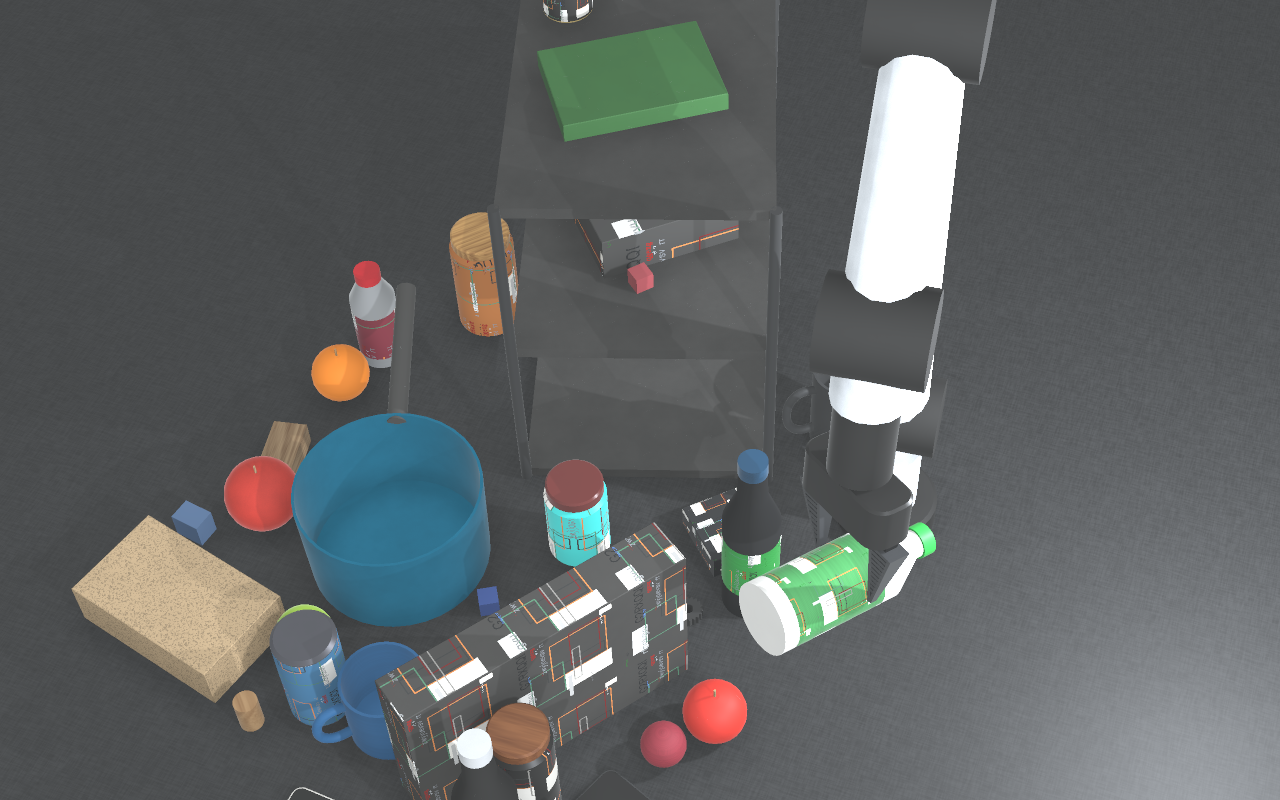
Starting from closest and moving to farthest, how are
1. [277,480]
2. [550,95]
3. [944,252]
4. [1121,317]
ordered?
1. [944,252]
2. [550,95]
3. [277,480]
4. [1121,317]

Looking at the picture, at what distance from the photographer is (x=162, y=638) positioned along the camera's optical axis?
6.267 feet

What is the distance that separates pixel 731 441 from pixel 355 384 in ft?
1.424

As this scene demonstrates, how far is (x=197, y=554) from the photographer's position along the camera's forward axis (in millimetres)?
1976

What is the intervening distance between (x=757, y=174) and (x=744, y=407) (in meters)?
0.405

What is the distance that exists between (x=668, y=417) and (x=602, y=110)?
429mm

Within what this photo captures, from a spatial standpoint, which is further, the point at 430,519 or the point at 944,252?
the point at 430,519

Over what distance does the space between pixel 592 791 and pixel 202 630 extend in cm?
43.3

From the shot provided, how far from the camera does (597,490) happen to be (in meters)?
1.942

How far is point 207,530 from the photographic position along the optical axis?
6.726 ft

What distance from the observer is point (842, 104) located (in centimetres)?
248.0

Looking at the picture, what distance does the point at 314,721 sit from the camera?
183.5 centimetres

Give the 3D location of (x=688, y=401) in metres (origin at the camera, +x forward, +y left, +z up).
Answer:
(2.144, -0.055, -0.002)

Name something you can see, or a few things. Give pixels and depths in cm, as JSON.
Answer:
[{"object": "bottle", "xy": [749, 529], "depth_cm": 185.5}, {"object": "box", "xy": [544, 659], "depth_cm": 174.8}]

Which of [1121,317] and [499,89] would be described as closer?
[1121,317]

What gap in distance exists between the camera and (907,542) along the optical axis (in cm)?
165.8

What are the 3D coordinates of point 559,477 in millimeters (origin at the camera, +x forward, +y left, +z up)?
(1955, 84, -81)

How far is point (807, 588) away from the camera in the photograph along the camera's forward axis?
5.238ft
